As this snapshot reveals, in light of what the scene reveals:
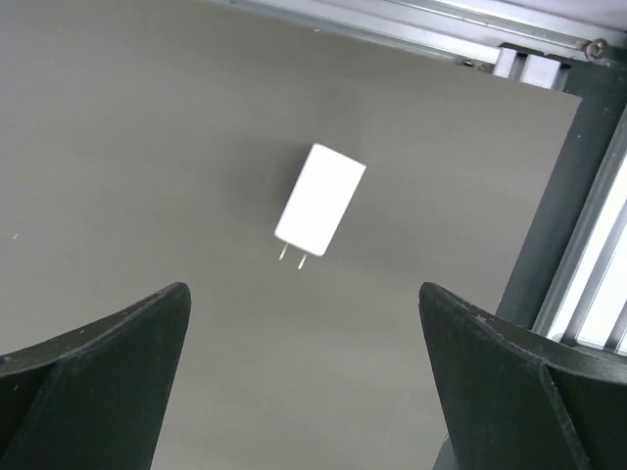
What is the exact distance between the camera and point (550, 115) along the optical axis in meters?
0.243

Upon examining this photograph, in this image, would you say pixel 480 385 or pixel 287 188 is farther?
pixel 287 188

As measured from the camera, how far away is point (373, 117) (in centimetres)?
25.1

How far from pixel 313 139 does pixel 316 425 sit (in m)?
0.220

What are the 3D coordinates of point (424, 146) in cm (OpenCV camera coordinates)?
(7.3, -6.1, 25.2)

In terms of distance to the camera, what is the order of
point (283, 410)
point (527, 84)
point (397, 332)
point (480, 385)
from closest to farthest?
1. point (480, 385)
2. point (527, 84)
3. point (397, 332)
4. point (283, 410)

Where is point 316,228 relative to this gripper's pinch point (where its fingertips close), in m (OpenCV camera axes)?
(0.006, -0.025, 0.063)

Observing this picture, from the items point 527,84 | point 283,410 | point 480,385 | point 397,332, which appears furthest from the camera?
point 283,410

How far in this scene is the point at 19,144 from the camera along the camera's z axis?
27.2 centimetres

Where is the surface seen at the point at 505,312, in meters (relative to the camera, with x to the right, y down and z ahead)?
(0.139, 0.054, 0.276)

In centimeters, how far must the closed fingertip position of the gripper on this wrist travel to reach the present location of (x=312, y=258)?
12.5

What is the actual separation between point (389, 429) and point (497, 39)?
0.288m

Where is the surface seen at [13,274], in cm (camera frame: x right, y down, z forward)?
(-23.3, 2.8, 29.4)

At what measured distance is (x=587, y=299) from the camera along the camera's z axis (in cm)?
26.4

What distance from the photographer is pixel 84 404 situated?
0.262ft

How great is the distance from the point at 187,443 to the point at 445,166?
296 millimetres

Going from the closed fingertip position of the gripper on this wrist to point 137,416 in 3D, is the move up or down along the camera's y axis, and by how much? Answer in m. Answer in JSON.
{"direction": "down", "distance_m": 0.029}

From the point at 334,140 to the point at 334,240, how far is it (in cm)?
6.8

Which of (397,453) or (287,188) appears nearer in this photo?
(287,188)

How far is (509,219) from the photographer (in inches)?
10.18

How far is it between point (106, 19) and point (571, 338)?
1.272 ft

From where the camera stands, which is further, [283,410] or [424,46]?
[283,410]

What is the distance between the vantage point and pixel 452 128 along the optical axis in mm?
249

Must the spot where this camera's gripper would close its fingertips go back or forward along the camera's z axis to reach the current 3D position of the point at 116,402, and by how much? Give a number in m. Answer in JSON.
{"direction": "back", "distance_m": 0.056}

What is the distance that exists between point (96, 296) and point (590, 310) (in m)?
0.361

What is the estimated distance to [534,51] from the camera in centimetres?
24.0

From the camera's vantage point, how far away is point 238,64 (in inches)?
9.83
